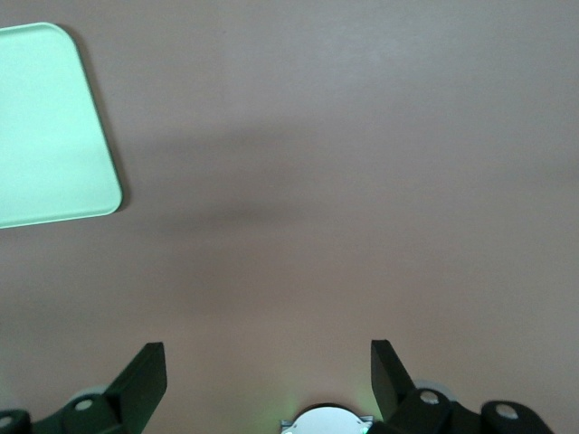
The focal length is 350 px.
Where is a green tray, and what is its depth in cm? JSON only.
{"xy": [57, 169], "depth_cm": 51.9}
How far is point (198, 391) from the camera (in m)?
0.670
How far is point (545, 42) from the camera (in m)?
0.446
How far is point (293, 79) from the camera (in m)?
0.470
